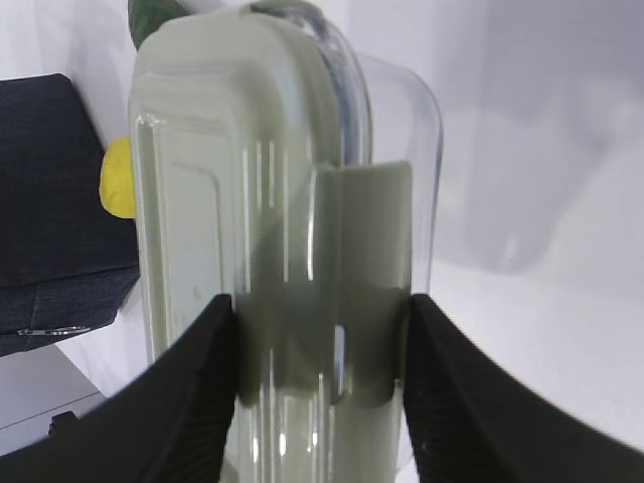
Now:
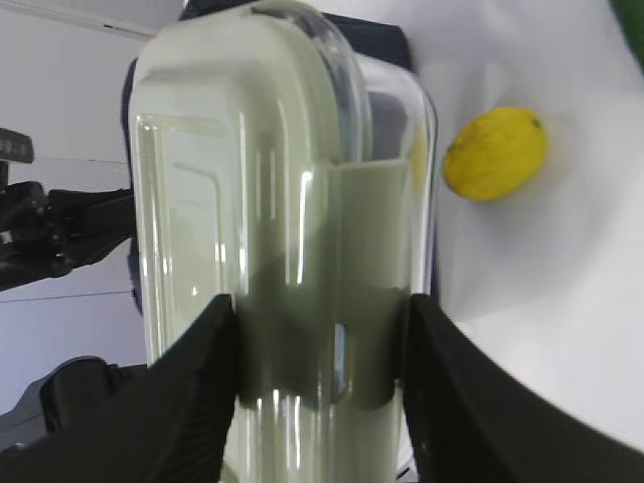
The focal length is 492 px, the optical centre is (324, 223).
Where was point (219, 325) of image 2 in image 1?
on the gripper
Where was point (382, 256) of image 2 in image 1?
moved
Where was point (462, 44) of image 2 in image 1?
[119, 94]
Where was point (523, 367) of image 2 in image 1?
hidden
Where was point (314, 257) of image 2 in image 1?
moved
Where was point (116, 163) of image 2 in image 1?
hidden
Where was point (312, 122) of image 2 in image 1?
moved
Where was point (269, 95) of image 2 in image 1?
moved
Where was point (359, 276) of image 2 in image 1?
moved
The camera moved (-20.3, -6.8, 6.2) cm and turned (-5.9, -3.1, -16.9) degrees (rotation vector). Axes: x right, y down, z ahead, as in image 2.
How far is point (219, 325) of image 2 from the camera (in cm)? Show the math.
In image 1: it moves with the camera, so can't triangulate
Depth ~ 9.8 cm
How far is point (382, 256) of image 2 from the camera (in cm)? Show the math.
In image 1: it moved, so can't triangulate
Depth ~ 9.5 cm
